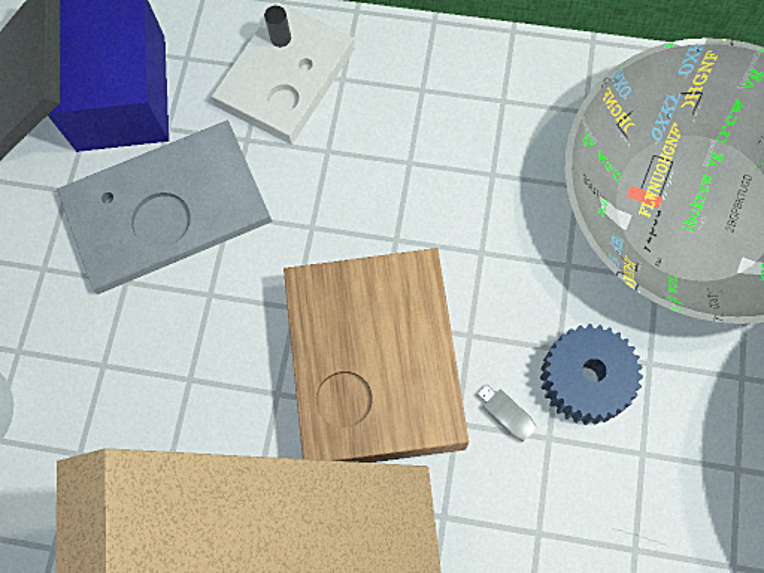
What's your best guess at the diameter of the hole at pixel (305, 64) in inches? around 0.3 in
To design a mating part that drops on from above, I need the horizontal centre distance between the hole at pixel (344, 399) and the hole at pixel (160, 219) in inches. around 6.1 in
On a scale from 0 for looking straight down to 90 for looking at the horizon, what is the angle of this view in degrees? around 18 degrees
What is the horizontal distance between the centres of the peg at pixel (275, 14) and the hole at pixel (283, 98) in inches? around 1.6 in
